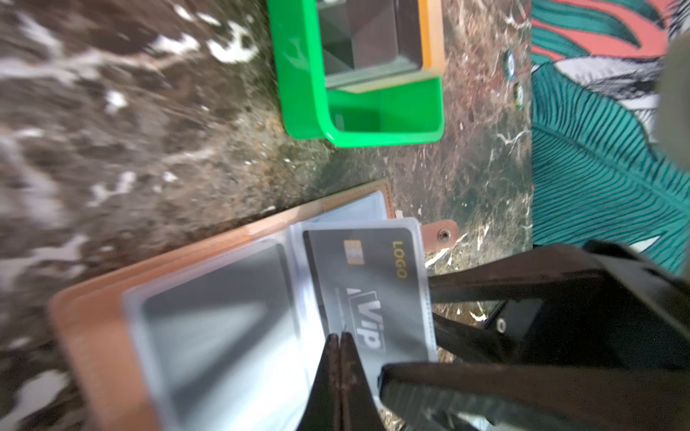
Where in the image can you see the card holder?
[88,316]

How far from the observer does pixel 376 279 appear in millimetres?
101

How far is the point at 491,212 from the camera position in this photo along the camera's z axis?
12.73 inches

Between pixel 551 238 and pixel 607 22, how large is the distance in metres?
0.380

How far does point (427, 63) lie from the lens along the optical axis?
126mm

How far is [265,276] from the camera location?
106 millimetres

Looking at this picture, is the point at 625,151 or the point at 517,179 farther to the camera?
the point at 625,151

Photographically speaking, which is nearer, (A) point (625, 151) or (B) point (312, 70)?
(B) point (312, 70)

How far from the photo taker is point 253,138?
111 millimetres

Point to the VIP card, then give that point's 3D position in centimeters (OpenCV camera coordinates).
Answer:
(365,291), at (1.2, 3.4, 10.6)

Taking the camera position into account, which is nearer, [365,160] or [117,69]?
[117,69]

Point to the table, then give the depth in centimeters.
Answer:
(150,130), 8.6 centimeters

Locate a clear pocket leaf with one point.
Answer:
[419, 261]

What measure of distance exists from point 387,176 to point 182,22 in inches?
5.31

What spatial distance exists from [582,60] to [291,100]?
629mm

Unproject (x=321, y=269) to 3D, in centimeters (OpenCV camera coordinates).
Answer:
(-0.8, 2.9, 12.1)

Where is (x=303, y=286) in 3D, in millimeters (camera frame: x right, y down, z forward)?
(-17, 36, 118)

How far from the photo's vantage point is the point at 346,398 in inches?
2.50

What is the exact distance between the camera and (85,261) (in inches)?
3.01

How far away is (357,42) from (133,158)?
9.8cm

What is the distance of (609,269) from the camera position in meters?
0.087
